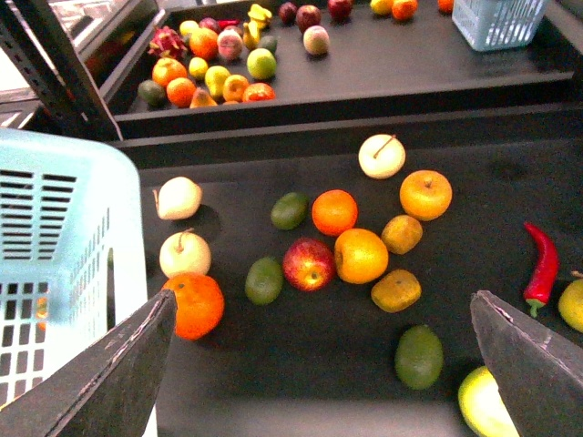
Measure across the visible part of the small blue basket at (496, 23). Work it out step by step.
True size ≈ 24.6 cm
Edges: (455, 25), (538, 25)
Size in pixels = 538 - 455 = 83 px
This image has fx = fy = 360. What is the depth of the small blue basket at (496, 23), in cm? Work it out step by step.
Depth = focal length * true size / size in pixels = 360 * 24.6 / 83 = 106.7 cm
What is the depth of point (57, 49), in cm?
69.9
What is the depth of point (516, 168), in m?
0.734
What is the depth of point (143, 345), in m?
0.080
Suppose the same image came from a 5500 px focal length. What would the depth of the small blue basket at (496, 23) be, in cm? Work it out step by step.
Depth = focal length * true size / size in pixels = 5500 * 24.6 / 83 = 1630.1 cm
